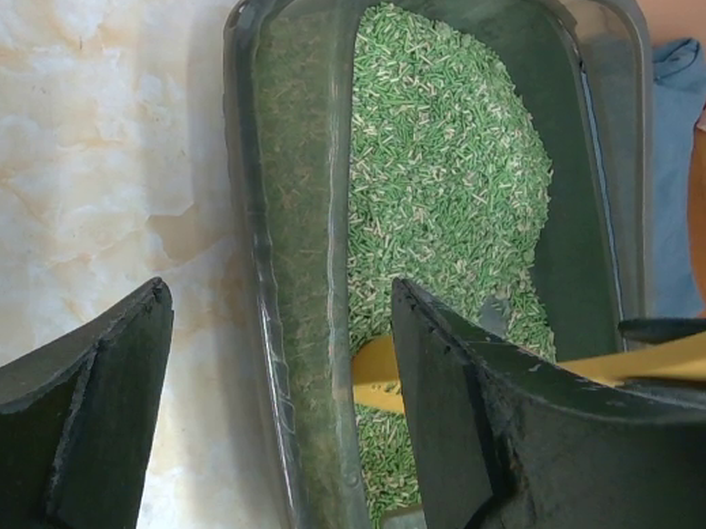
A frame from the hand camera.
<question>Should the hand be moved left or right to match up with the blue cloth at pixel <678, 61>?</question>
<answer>right</answer>
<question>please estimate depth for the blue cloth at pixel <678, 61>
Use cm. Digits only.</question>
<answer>40.4</answer>
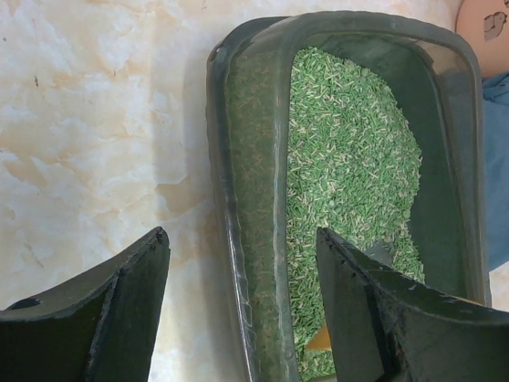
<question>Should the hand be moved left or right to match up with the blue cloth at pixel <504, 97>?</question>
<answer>right</answer>
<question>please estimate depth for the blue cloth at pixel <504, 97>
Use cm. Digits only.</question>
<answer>41.5</answer>
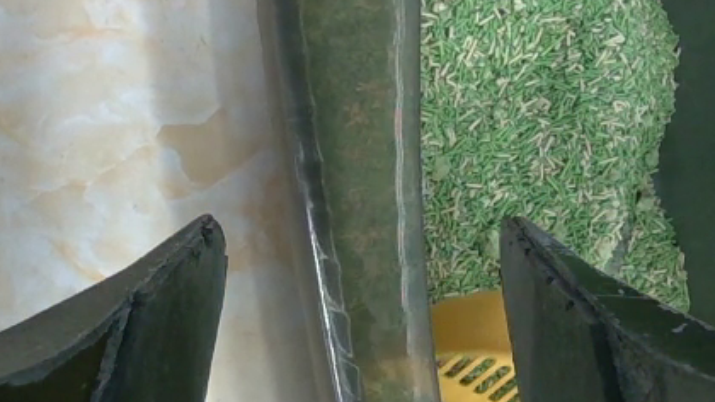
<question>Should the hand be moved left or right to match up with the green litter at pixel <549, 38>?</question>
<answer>right</answer>
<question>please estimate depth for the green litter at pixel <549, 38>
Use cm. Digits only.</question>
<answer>31.7</answer>
